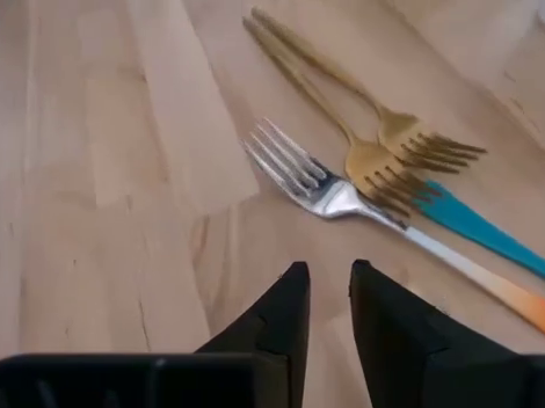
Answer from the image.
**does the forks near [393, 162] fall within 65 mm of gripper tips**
no

